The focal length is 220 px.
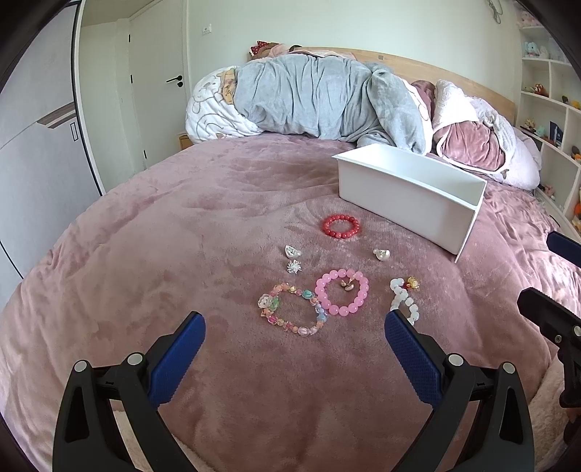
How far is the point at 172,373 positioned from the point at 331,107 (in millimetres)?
971

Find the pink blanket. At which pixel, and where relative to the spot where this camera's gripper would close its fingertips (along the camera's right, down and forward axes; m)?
[153, 232], offset (-0.273, -0.071, 0.243)

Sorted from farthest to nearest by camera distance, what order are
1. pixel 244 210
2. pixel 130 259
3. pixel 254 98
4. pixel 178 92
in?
pixel 178 92 → pixel 254 98 → pixel 244 210 → pixel 130 259

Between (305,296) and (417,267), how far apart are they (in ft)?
0.557

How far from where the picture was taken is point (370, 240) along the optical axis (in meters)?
0.356

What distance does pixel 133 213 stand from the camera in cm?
41.7

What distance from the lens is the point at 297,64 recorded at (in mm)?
725

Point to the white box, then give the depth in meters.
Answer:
(407, 197), 0.338 meters

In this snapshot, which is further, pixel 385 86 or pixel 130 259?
pixel 385 86

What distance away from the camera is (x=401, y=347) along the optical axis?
9.1 centimetres

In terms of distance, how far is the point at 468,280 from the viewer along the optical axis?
27.0 cm

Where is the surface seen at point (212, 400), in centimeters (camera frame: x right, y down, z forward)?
(-8.0, 15.1, 17.7)

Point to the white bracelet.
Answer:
(400, 297)

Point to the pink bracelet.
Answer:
[341, 291]

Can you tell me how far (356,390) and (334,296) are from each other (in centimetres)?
12.5

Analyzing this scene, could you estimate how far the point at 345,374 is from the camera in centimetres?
19.7

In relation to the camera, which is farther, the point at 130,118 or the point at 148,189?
the point at 130,118

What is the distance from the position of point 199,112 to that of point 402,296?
101.8cm

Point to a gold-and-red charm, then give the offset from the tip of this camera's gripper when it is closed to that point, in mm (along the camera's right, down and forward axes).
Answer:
(412, 284), offset (161, 10, 135)

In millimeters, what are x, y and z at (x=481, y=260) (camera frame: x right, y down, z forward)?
(325, 16, 281)

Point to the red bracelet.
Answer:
(341,226)

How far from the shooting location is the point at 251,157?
0.684 metres

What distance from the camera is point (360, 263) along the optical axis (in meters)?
0.319
